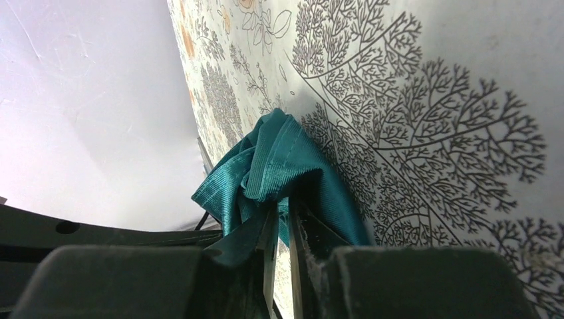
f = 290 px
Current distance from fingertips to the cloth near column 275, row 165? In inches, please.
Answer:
about 1.7in
